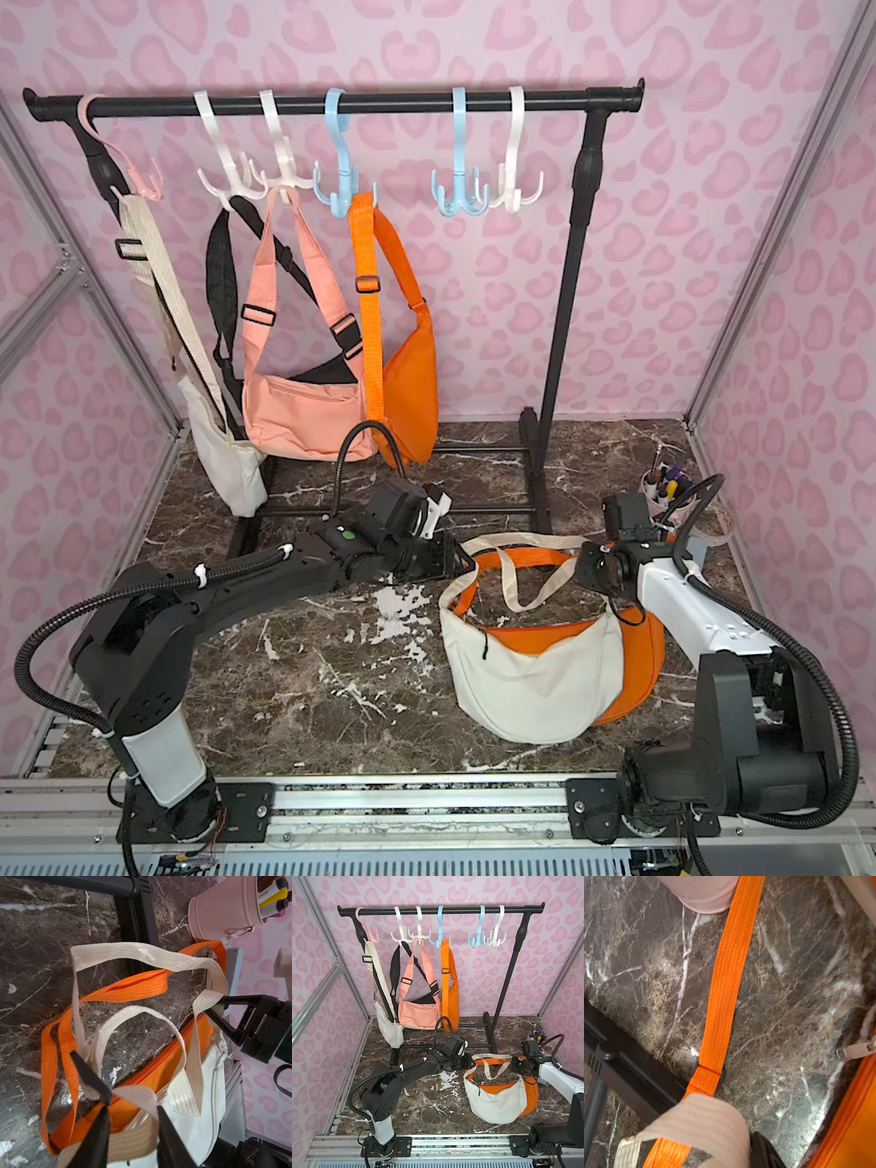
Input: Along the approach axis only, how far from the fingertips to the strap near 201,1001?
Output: Around 16.1cm
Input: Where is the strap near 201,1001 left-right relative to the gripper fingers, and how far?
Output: 10.1cm right
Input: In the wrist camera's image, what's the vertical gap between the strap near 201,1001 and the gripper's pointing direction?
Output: 0.6cm up
